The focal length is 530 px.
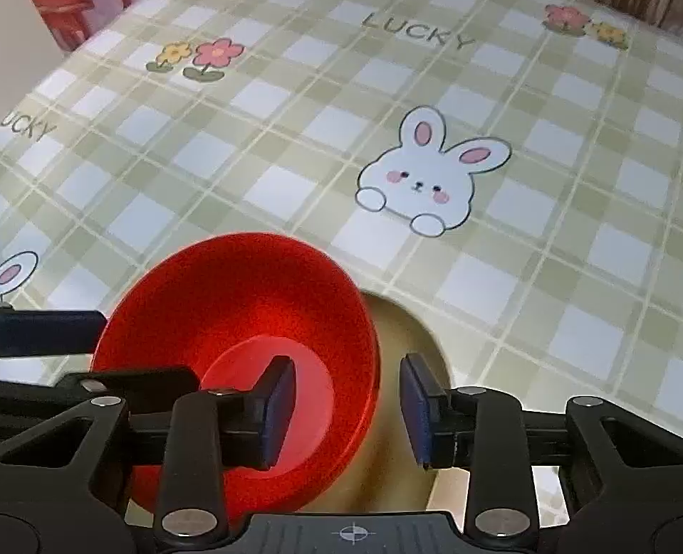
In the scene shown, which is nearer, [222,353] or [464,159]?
[222,353]

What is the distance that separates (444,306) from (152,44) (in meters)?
0.35

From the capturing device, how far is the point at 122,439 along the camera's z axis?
83mm

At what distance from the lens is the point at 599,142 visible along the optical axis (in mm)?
333

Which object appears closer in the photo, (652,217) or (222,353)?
(222,353)

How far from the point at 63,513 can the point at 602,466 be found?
0.239 ft

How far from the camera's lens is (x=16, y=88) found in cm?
106.8

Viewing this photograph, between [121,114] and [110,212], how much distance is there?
100mm

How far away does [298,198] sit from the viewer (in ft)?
1.07

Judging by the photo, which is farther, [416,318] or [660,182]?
[660,182]

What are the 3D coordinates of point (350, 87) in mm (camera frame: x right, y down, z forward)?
(6, -138, 373)

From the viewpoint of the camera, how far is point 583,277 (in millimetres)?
286

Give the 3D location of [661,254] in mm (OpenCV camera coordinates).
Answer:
(196, -11, 287)

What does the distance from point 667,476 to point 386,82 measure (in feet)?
1.17

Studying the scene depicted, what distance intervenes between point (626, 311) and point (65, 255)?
344mm

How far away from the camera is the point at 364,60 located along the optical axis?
1.273 feet

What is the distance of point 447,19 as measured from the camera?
0.41m

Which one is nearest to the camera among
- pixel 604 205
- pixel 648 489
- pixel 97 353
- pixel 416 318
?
pixel 648 489

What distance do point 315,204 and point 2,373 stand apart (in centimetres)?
22.6

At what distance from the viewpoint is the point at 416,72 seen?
37.8cm

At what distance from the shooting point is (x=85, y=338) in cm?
19.0

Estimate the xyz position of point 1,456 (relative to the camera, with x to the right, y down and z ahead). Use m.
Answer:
(-0.051, 0.028, 0.066)

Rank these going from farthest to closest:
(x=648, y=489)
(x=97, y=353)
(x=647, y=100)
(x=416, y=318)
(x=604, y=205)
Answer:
(x=647, y=100), (x=604, y=205), (x=416, y=318), (x=97, y=353), (x=648, y=489)
